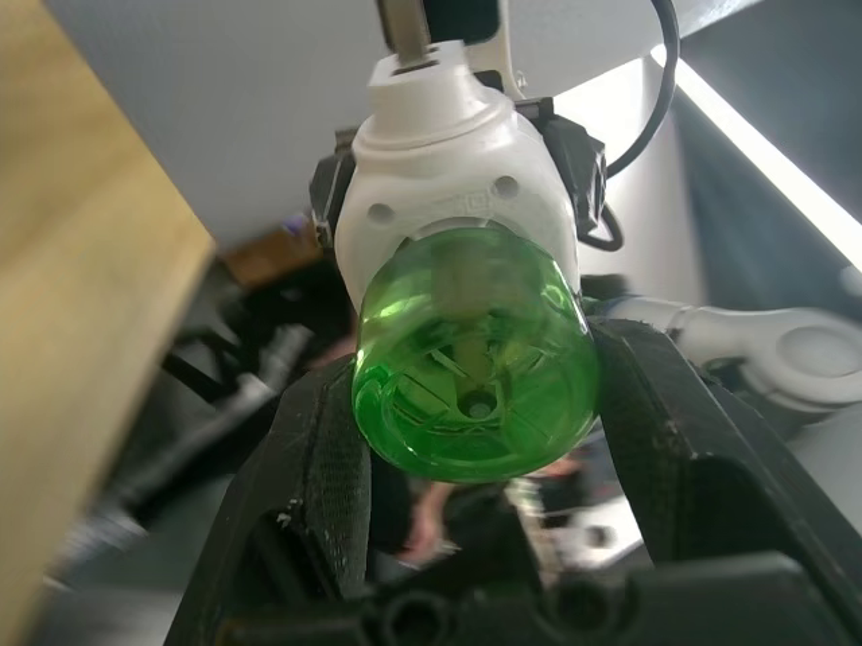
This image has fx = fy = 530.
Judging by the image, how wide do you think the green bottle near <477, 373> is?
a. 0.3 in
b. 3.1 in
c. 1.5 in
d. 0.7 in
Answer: c.
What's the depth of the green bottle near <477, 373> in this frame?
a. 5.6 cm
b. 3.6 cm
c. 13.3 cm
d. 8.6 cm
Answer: d.
